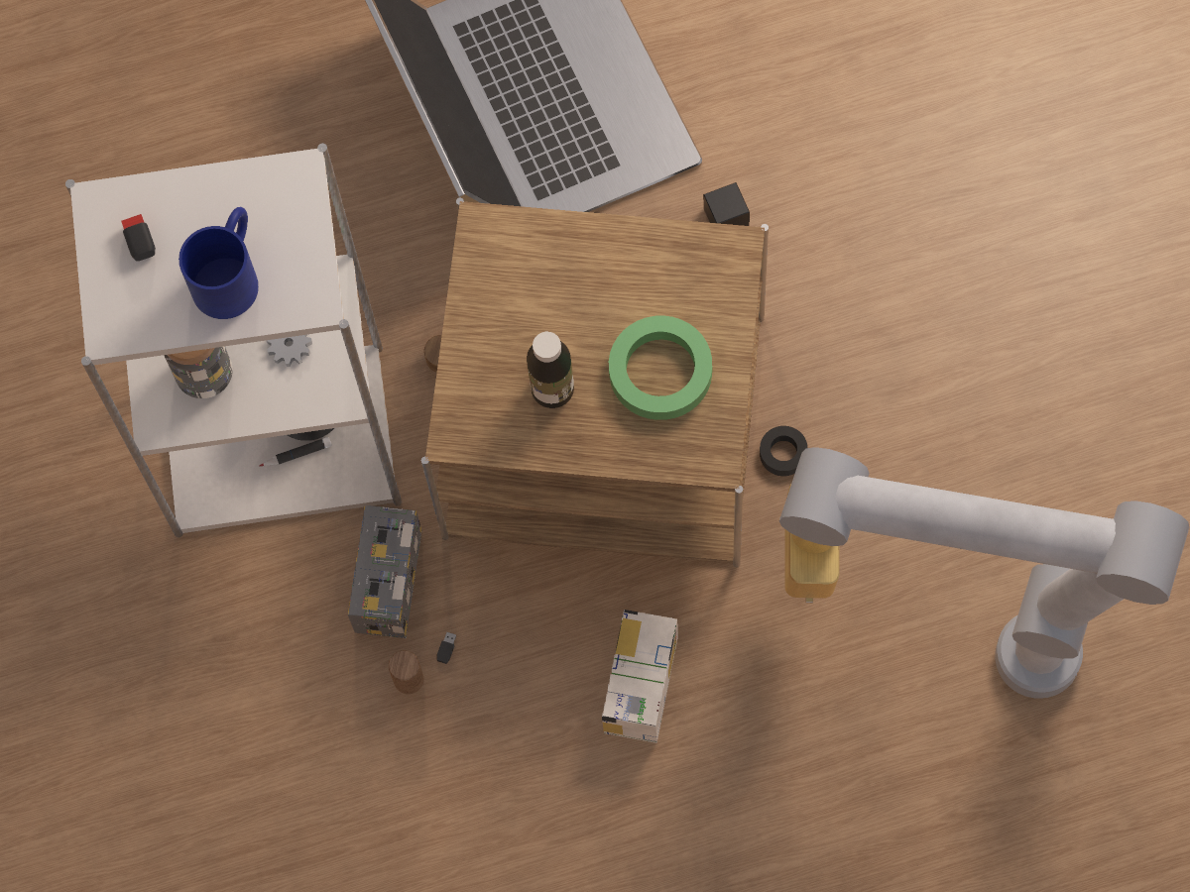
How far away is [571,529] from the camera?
11.715 feet

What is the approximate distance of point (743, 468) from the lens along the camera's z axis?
3450 millimetres

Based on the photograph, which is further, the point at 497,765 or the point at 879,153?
the point at 879,153

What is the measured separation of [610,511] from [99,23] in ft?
3.169

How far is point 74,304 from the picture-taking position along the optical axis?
12.140ft

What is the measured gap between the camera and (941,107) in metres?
3.748

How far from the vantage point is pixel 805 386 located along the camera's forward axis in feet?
11.917

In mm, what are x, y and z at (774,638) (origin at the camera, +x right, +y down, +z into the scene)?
(209, 224, 3529)

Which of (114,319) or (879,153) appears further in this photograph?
(879,153)

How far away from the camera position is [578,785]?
3.480 metres

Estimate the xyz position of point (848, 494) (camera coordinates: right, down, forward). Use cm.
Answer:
(26.5, 5.0, 318.0)

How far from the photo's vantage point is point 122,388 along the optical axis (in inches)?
144.16

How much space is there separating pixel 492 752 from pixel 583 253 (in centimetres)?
58.7

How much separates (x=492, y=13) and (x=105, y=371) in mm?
659

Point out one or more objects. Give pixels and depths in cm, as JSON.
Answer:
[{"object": "box", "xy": [385, 571], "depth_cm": 349.3}]

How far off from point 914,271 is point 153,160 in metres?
0.949

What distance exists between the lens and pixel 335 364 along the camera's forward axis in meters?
3.348
